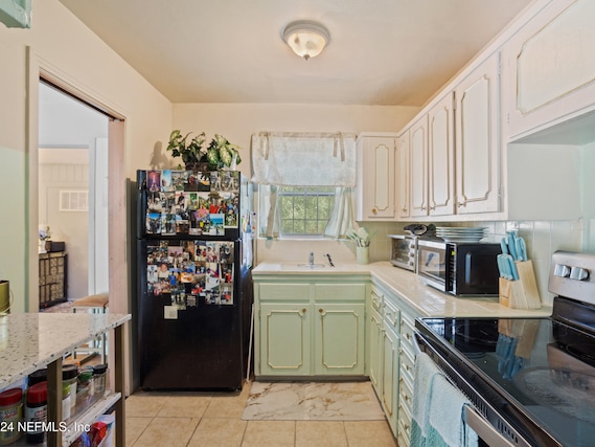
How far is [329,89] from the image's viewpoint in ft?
8.70

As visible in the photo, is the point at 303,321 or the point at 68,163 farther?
the point at 68,163

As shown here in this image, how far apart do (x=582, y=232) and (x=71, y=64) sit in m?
2.69

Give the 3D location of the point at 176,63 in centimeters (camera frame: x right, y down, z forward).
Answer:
(-88, -117, 230)

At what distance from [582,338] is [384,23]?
1.78 meters

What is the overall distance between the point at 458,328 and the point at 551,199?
0.67m

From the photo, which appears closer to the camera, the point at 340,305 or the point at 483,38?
the point at 483,38

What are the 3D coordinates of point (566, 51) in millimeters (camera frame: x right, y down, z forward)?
(840, -535, 927)

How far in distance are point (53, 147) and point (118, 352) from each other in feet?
12.9

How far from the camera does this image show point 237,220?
2.28 m

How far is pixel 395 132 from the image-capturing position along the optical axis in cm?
293

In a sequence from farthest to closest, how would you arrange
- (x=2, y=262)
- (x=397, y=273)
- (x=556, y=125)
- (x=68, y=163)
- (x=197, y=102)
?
(x=68, y=163), (x=197, y=102), (x=397, y=273), (x=2, y=262), (x=556, y=125)

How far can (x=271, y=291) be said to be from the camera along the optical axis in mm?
2455

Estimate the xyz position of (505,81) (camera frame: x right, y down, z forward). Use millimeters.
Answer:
(861, -587, 1238)

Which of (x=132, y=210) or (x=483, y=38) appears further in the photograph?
(x=132, y=210)

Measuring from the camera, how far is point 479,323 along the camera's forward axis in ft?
3.90

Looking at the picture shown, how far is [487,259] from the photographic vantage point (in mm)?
1566

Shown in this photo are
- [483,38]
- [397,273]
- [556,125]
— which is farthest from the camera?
[397,273]

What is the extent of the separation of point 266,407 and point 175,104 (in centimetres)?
279

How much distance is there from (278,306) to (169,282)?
82 centimetres

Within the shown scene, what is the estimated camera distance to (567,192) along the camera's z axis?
1231mm

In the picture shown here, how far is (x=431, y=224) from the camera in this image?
96.0 inches

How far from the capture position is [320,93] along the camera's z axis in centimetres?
275
